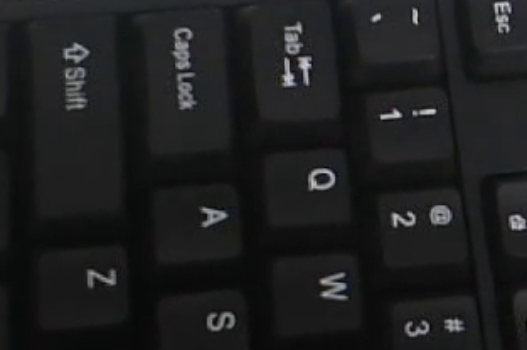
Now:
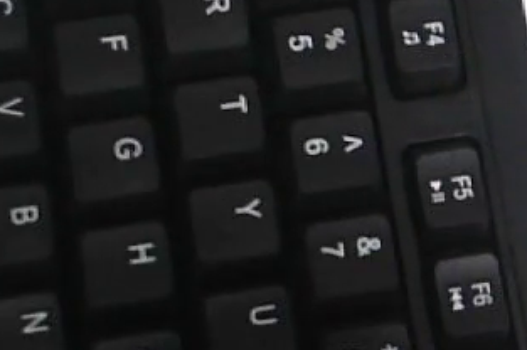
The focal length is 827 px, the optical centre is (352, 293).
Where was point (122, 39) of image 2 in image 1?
out of view
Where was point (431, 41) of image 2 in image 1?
out of view
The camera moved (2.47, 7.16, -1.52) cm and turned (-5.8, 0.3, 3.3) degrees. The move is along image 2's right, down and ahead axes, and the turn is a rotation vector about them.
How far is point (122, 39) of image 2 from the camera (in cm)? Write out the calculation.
Match in image 1: out of view, so can't triangulate
Depth ≈ 14.2 cm
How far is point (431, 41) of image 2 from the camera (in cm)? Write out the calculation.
Match in image 1: out of view, so can't triangulate
Depth ≈ 14.4 cm
